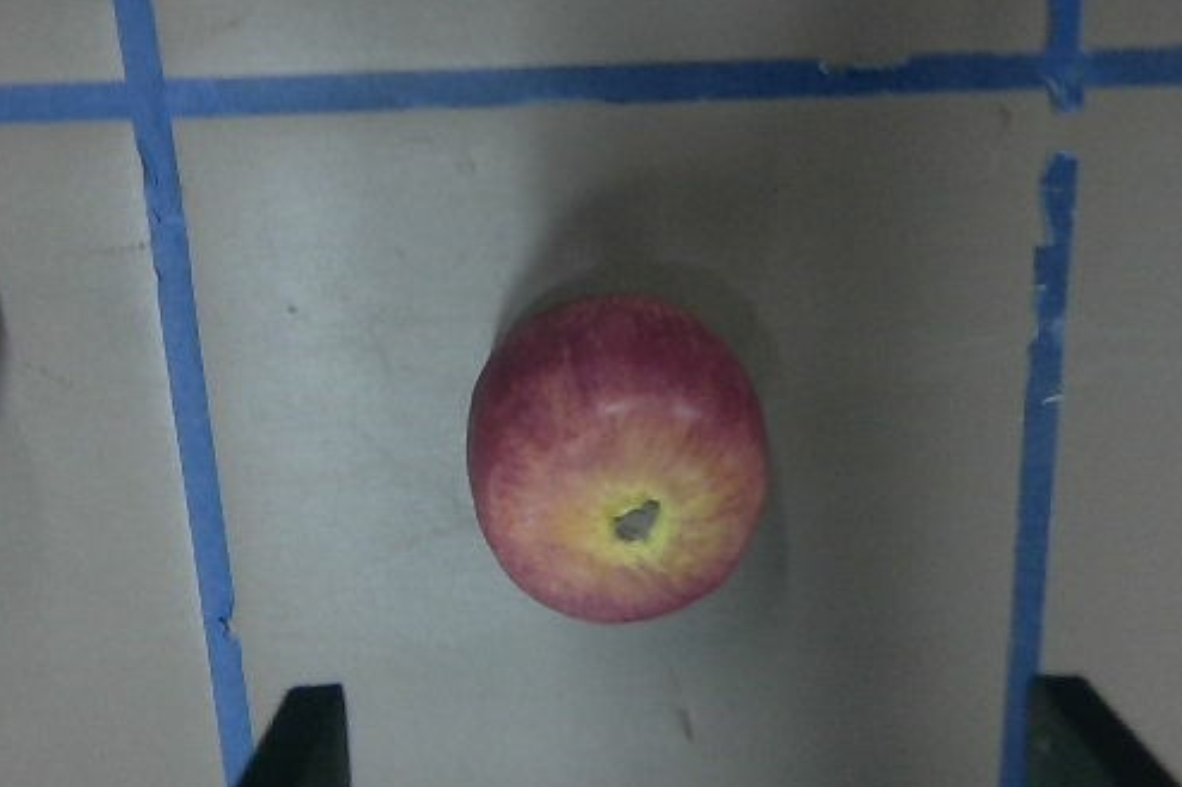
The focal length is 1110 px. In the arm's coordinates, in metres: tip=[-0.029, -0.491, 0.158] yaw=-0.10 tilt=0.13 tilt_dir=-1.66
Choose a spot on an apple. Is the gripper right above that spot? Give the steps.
Apple: at (616, 412)
Spot straight below the gripper: (649, 470)
Error right in the image ≈ -0.007 m
Error up in the image ≈ 0.013 m
Image right, in the arm's axes = (cos(yaw), sin(yaw)) = (cos(-0.10), sin(-0.10)) = (0.995, -0.100)
Image up, in the arm's axes = (-sin(yaw), cos(yaw)) = (0.100, 0.995)
Move = error right × image right + error up × image up = -0.007 × (0.995, -0.100) + 0.013 × (0.100, 0.995) = (-0.006, 0.014) m
Goal = tip + move = (-0.029, -0.491) + (-0.006, 0.014) = (-0.035, -0.477) m
Length of the move = √((-0.006)² + 0.014²) = 0.015 m
Lined up (within 0.02 m)? 0.015 < 0.02, so yes
